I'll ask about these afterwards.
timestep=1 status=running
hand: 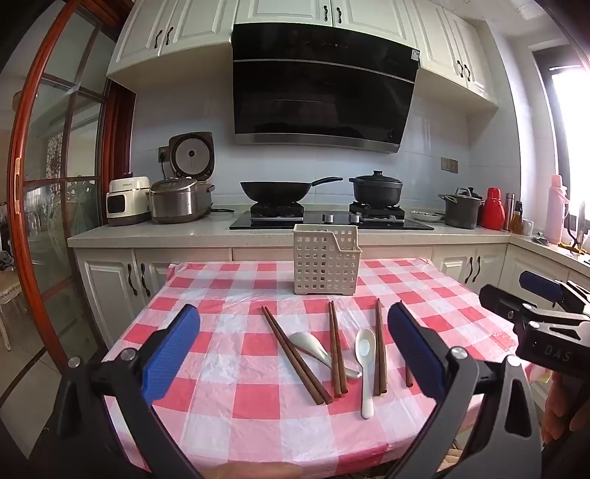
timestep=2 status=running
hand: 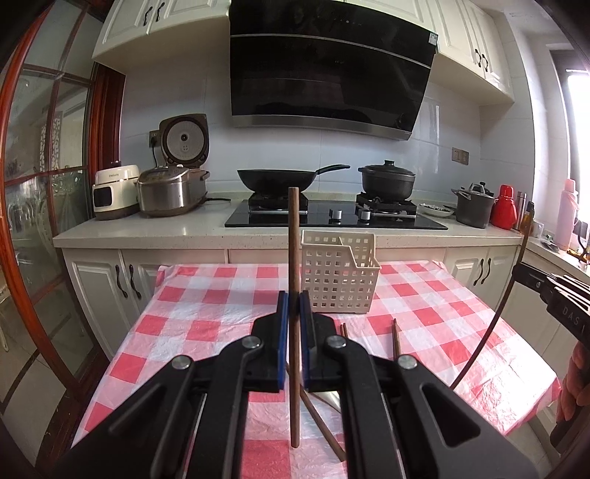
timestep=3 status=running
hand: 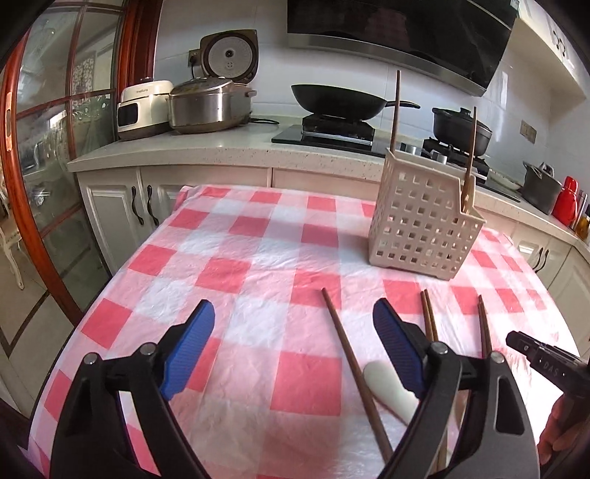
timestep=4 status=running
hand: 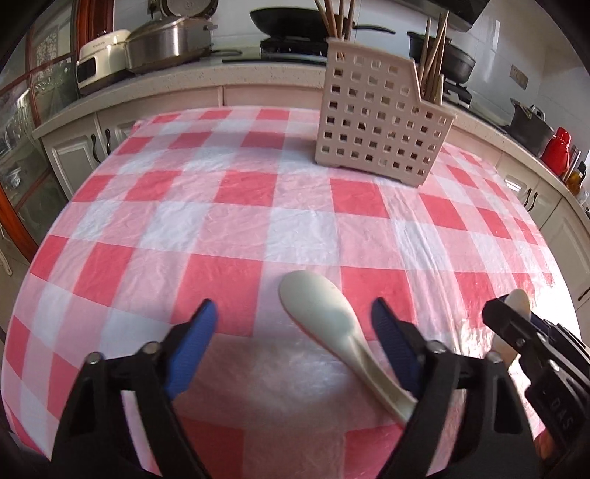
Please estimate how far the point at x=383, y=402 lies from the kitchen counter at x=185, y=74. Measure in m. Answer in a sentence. In the real scene, the point at x=383, y=402 and the kitchen counter at x=185, y=74 are separated by 0.541 m, point to point.
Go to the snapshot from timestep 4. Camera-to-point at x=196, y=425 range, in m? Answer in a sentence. The distance between the lens and the point at x=196, y=425 is 0.087 m.
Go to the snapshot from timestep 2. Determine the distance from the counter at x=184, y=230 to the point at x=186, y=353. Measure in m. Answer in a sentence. The distance separating the counter at x=184, y=230 and the point at x=186, y=353 is roughly 0.407 m.
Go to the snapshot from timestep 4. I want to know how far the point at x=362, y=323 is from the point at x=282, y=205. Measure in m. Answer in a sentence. The Euclidean distance from the point at x=362, y=323 to the point at x=282, y=205 measures 0.122 m.
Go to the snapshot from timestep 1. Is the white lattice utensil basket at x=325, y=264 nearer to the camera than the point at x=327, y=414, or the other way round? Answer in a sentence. In the depth comparison of the point at x=327, y=414 and the white lattice utensil basket at x=325, y=264, the closer one is the point at x=327, y=414.
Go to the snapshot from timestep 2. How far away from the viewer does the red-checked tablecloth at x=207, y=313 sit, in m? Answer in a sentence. Along the camera's viewing axis, the red-checked tablecloth at x=207, y=313 is 0.414 m out.
